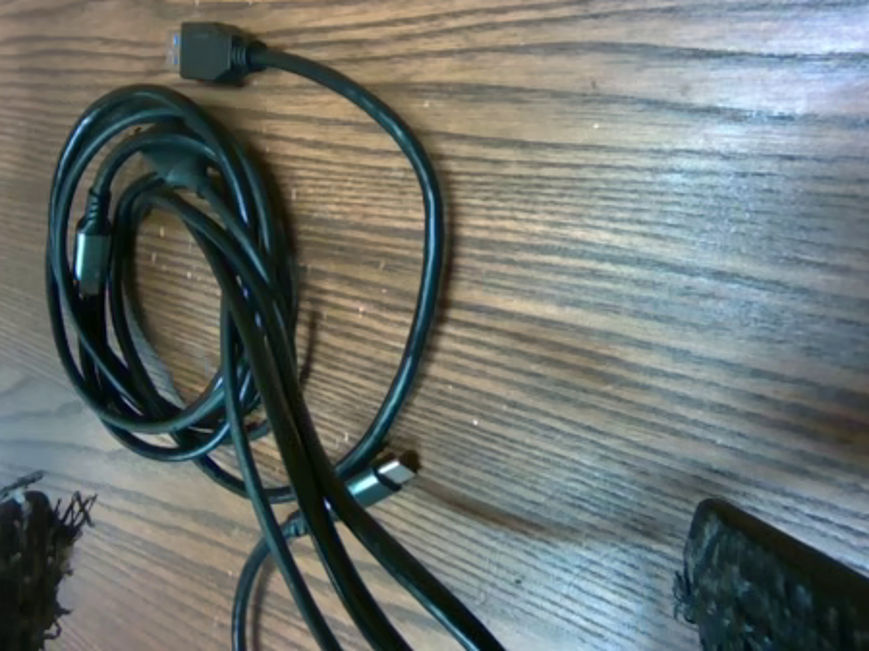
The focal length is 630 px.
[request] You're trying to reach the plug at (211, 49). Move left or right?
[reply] Left.
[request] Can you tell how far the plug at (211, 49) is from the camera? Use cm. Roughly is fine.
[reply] 18 cm.
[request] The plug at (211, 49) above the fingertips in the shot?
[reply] Yes.
